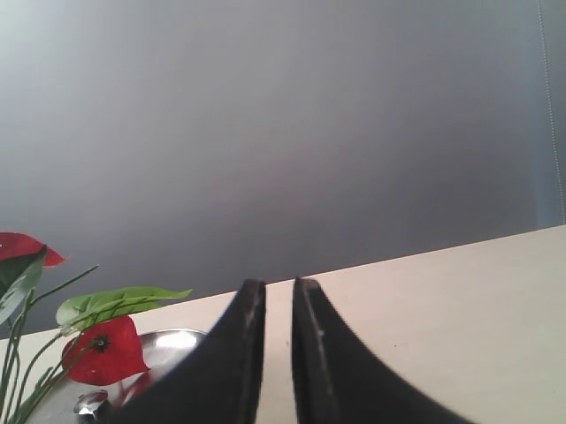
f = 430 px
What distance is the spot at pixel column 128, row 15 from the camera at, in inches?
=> 35.2 in
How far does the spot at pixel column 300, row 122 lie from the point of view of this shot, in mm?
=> 947 mm
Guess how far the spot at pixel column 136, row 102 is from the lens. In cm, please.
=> 93.3 cm
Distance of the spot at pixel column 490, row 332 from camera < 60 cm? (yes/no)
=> Yes
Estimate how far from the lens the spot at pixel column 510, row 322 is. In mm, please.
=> 477 mm
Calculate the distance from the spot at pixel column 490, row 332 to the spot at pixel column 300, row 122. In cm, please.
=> 59.5 cm
